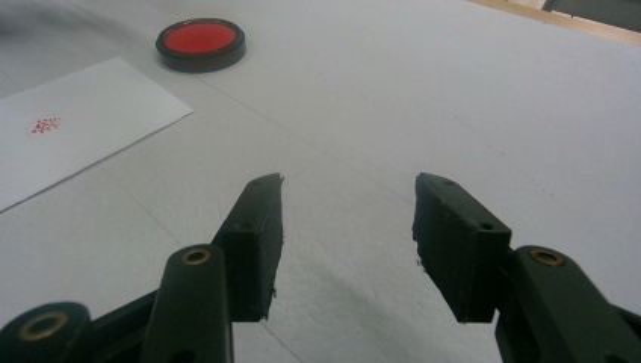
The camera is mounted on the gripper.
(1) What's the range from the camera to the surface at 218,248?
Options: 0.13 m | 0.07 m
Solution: 0.07 m
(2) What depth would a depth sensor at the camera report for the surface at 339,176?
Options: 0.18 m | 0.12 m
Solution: 0.18 m
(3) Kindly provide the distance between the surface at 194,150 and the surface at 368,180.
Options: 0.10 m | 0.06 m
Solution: 0.10 m
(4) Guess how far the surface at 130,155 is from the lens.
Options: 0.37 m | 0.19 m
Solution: 0.19 m
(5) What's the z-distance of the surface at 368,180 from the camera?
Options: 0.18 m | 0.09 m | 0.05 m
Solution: 0.18 m
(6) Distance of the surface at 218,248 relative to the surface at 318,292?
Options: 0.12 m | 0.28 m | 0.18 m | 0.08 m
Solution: 0.08 m
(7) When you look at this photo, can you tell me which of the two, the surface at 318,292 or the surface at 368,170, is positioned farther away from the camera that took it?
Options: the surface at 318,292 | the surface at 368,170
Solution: the surface at 368,170
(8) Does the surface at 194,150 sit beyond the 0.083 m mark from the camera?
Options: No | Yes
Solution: Yes
